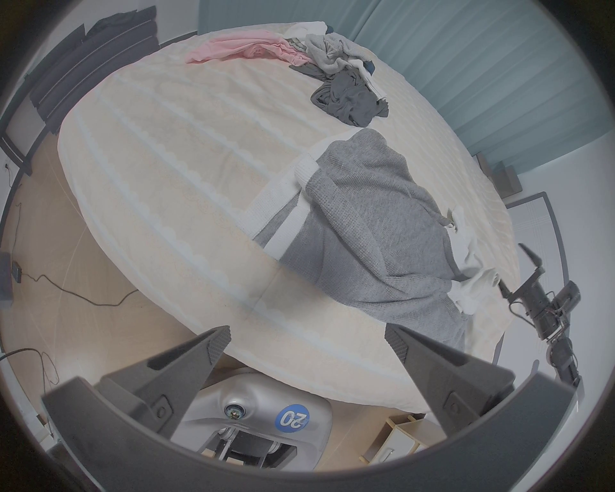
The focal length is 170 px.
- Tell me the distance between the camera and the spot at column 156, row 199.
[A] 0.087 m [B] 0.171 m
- [B]
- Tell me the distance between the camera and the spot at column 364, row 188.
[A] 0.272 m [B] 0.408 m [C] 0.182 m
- [A]
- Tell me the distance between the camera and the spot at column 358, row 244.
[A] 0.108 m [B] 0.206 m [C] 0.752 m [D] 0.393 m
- [B]
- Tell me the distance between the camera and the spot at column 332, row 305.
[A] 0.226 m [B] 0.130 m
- [A]
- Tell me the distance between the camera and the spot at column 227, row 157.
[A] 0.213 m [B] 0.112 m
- [A]
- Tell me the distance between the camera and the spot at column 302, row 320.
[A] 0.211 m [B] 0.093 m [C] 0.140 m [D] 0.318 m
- [A]
